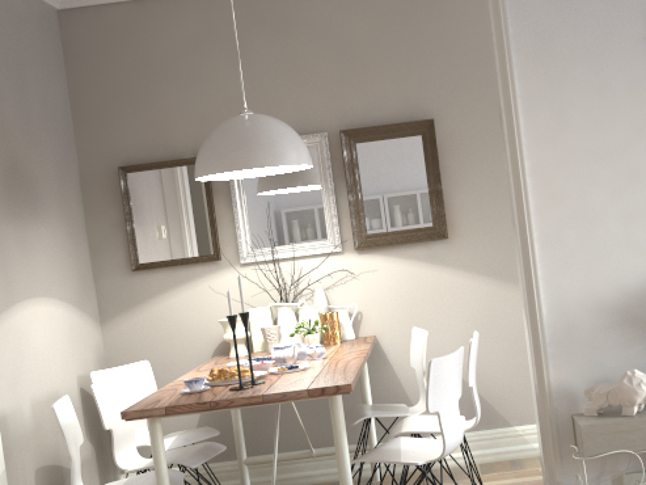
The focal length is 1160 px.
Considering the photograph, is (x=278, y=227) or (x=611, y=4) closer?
(x=611, y=4)

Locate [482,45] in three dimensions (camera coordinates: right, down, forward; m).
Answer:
(0.85, -1.04, 6.14)

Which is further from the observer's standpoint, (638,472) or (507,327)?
(507,327)

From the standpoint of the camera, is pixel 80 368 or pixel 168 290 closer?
pixel 80 368

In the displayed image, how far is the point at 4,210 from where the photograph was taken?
5156mm

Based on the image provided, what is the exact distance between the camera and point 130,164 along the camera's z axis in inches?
248

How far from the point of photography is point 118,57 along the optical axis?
248 inches

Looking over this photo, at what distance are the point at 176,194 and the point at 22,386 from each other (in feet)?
5.15

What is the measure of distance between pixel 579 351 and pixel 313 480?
2.54 m

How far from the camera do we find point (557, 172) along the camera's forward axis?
4008 millimetres

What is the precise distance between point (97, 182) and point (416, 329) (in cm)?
188

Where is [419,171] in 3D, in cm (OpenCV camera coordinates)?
(52, -38, 617)

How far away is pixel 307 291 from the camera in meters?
6.23

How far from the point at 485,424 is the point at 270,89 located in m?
2.12

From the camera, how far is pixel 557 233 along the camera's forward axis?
401cm

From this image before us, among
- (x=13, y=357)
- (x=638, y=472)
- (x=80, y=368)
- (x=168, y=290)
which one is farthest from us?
(x=168, y=290)

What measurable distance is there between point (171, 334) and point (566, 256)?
9.40 ft

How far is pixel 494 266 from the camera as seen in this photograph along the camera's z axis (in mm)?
6142

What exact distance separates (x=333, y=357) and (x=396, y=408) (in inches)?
28.0

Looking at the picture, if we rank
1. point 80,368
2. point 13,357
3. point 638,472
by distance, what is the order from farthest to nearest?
point 80,368 → point 13,357 → point 638,472

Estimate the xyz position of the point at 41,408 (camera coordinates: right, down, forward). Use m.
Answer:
(-1.25, 0.74, 5.26)

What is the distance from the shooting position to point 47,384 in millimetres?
5386

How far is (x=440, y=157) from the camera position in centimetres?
616
